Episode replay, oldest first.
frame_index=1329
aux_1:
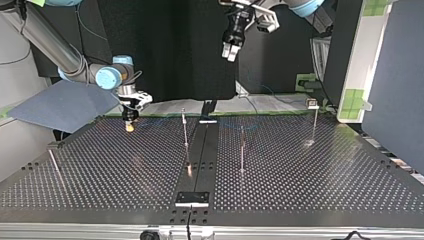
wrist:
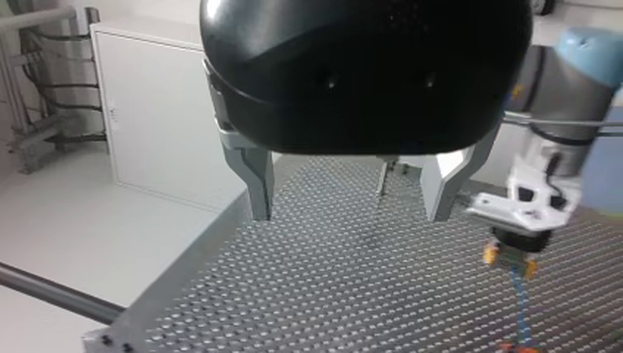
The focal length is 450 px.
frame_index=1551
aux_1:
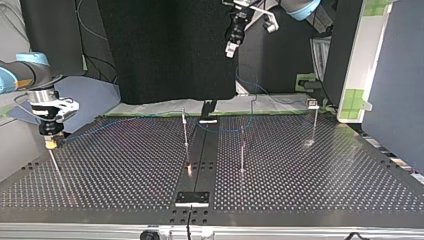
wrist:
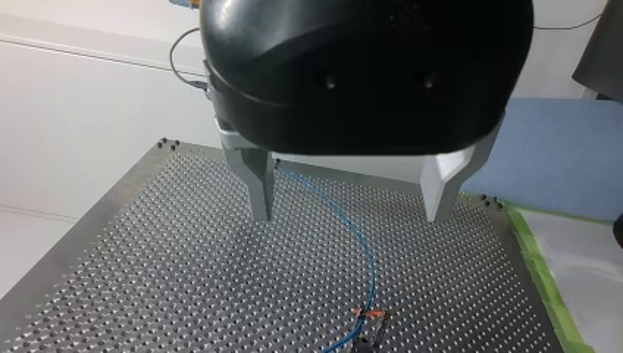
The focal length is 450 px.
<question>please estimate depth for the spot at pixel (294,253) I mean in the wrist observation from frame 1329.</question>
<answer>I'd estimate 730 millimetres.</answer>
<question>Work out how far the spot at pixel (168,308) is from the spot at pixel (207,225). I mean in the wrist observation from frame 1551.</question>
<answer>Best guess: 205 millimetres.</answer>
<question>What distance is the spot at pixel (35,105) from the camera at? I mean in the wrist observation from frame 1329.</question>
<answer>Roughly 2186 millimetres from the viewpoint.</answer>
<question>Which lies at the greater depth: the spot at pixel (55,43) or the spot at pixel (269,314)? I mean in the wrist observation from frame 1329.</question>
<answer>The spot at pixel (55,43) lies farther out.</answer>
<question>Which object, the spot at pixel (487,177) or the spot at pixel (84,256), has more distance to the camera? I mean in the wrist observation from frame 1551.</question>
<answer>the spot at pixel (487,177)</answer>
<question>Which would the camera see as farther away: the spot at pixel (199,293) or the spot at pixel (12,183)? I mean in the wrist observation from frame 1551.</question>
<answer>The more distant is the spot at pixel (12,183).</answer>
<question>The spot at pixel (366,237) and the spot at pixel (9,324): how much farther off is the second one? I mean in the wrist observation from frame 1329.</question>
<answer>Roughly 661 millimetres farther from the camera.</answer>
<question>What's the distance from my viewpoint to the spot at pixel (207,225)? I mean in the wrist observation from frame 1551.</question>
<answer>Looks like 794 millimetres.</answer>
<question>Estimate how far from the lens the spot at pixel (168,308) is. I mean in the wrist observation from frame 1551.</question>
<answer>615 millimetres or so.</answer>
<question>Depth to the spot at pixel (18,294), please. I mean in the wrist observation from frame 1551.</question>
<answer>593 millimetres, roughly.</answer>
